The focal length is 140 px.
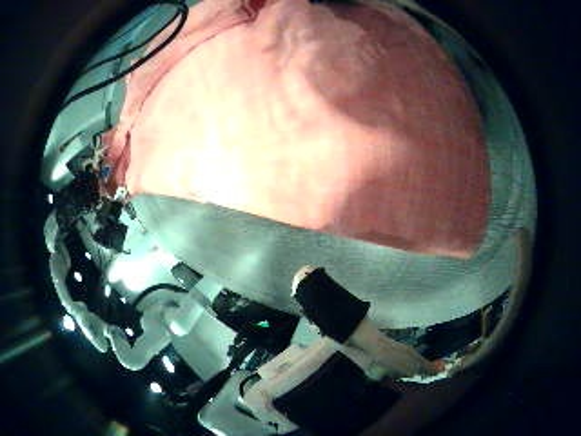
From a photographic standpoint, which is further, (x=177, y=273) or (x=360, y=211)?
(x=177, y=273)

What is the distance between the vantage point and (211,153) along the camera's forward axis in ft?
0.333

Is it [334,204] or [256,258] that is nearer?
[334,204]

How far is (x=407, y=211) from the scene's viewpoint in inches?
2.41

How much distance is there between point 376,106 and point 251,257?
0.175 meters

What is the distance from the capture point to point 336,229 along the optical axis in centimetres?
8.9

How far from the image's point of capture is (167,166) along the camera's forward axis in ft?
0.484

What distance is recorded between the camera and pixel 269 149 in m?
0.080

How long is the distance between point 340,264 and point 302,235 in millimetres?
41

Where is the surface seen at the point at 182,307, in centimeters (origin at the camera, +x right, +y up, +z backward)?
(-39.3, -35.7, -37.2)

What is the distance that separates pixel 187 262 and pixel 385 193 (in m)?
0.551

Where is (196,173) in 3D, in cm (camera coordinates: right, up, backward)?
(-9.2, 4.3, -12.4)

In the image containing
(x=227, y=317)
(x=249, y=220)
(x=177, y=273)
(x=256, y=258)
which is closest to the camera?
(x=249, y=220)

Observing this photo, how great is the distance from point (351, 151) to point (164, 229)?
516mm

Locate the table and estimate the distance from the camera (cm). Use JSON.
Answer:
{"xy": [273, 246], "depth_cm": 12.8}

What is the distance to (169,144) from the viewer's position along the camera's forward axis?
12.2 cm

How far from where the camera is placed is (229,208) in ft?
0.419

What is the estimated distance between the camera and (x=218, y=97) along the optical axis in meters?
0.071
